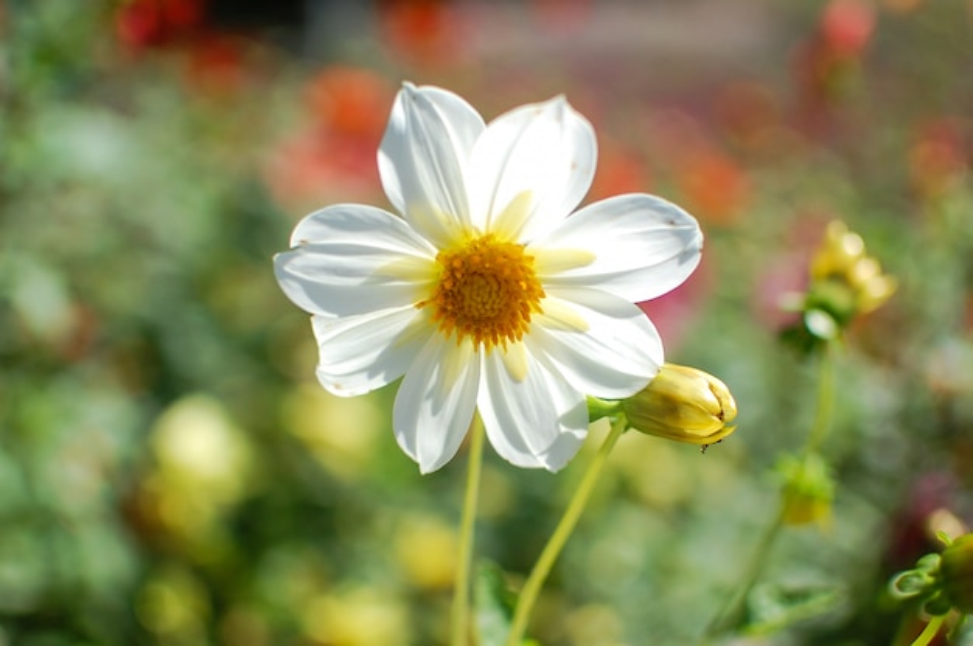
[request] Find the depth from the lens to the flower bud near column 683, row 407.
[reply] The depth is 30.6 cm.
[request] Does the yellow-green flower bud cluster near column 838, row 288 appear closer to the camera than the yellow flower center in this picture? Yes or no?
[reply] No.
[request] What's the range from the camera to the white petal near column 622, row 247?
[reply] Estimated at 31.7 cm.
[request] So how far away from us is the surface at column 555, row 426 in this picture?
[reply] Roughly 31.5 cm from the viewpoint.
